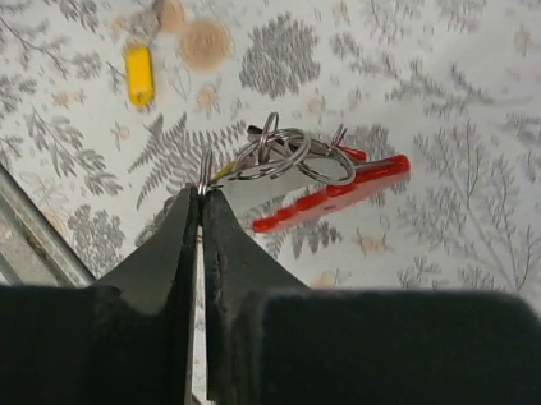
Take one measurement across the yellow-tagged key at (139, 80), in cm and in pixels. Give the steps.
True size: about 4.8 cm
Edges: (137, 45), (142, 106)
Apparent size = sqrt((142 - 137)^2 + (106 - 45)^2) = 61 px
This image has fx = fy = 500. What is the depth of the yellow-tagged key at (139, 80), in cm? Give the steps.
Distance from the camera = focal length * true size / apparent size = 500 * 4.8 / 61 = 39.3 cm
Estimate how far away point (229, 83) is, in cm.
36.8
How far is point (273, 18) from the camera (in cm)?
36.9
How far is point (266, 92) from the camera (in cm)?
35.9
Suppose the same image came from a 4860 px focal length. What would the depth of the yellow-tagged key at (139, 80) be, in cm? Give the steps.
Distance from the camera = focal length * true size / apparent size = 4860 * 4.8 / 61 = 382.4 cm
